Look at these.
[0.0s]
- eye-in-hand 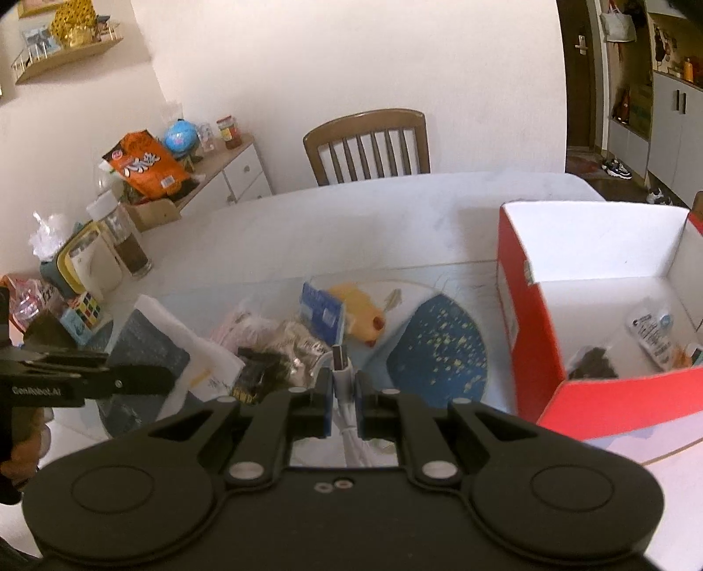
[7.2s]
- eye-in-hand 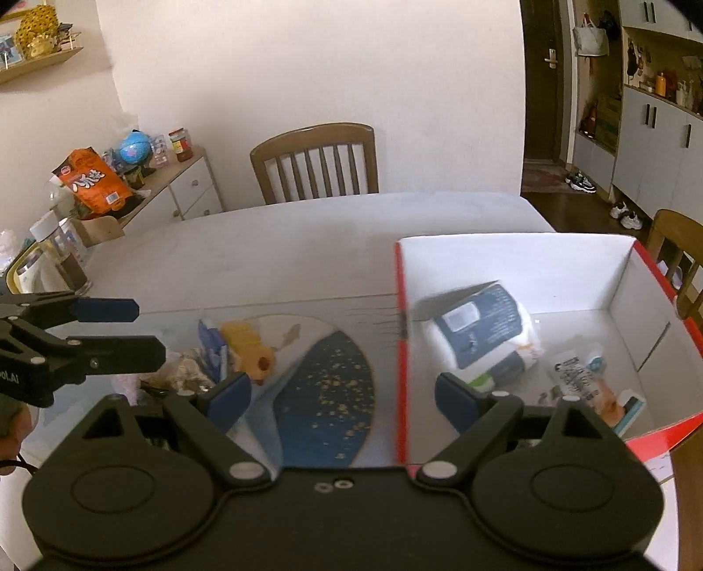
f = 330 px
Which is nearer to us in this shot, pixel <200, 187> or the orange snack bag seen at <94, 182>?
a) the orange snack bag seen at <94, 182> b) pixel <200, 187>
a)
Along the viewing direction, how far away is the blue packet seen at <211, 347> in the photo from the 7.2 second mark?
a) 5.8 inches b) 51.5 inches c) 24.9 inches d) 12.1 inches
d)
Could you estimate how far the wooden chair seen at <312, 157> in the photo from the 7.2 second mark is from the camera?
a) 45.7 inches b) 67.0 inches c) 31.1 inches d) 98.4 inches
a)
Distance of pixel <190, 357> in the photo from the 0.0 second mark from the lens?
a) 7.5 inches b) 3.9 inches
a)
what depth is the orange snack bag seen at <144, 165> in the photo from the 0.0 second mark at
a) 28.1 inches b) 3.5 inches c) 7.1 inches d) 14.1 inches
a)
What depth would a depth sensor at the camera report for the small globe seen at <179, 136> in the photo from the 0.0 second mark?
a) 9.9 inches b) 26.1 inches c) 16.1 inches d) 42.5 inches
d)
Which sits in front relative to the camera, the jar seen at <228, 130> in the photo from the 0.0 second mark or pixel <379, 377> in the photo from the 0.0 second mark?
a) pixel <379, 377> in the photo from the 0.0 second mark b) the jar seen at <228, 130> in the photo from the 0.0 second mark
a)
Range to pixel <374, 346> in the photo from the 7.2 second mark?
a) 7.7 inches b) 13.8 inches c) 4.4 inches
b)
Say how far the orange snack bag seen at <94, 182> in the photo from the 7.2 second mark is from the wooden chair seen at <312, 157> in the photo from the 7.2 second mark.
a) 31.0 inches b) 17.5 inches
a)
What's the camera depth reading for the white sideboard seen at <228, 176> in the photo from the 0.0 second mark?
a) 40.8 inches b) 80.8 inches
a)
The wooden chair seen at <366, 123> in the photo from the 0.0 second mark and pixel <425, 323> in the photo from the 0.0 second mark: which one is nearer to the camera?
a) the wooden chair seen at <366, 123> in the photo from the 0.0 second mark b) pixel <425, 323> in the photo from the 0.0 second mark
b)
